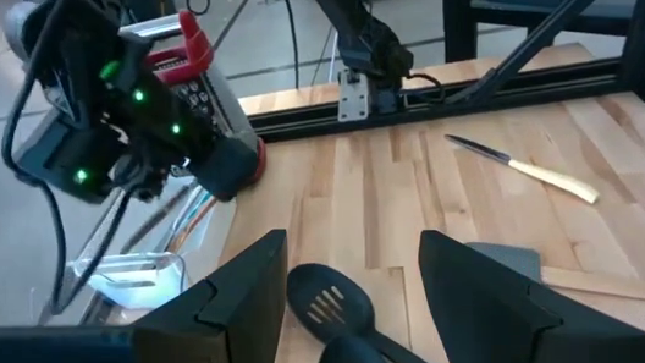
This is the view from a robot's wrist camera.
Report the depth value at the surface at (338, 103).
Roughly 0.683 m from the viewpoint.
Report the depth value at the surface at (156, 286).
Roughly 0.432 m from the viewpoint.
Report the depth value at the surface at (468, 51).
Roughly 0.845 m from the viewpoint.
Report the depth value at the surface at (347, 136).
Roughly 0.654 m from the viewpoint.
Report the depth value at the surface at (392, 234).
Roughly 0.481 m from the viewpoint.
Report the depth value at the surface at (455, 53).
Roughly 0.862 m from the viewpoint.
